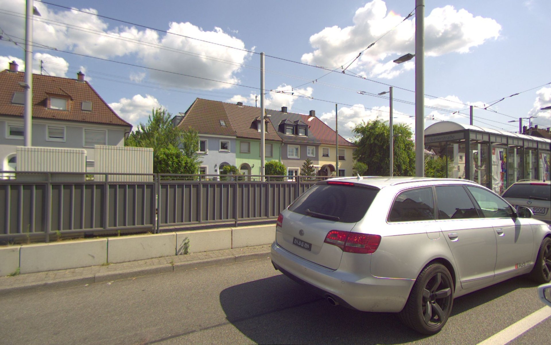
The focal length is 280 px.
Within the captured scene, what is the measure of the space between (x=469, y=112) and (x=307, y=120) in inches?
805

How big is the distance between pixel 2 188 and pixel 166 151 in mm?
21501

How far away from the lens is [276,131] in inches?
1450

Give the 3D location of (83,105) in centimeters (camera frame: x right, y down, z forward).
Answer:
(-1833, -622, 2669)

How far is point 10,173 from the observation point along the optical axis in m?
3.79

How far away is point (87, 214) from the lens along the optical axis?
4.25m

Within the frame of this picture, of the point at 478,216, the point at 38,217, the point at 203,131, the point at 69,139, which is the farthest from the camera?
the point at 203,131

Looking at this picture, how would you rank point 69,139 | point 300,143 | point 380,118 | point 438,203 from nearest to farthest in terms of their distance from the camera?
point 438,203 → point 69,139 → point 300,143 → point 380,118

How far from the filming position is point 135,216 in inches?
179

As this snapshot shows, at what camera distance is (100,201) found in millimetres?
4309

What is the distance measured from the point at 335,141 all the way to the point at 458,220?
1318 inches

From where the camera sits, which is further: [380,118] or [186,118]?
[380,118]

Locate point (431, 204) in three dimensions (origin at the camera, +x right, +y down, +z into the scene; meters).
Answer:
(2.03, 0.38, 3.73)

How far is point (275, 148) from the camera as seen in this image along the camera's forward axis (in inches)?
1414

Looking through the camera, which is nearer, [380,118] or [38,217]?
[38,217]

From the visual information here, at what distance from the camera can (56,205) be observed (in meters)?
4.05

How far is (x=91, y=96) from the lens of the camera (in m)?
28.2

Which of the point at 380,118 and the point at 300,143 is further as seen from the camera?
the point at 380,118

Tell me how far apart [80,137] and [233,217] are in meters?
26.6

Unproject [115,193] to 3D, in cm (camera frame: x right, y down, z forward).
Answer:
(-256, 28, 446)

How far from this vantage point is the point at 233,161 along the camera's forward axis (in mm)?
32875

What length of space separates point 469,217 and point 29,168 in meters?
5.66

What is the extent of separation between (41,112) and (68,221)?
87.9 feet
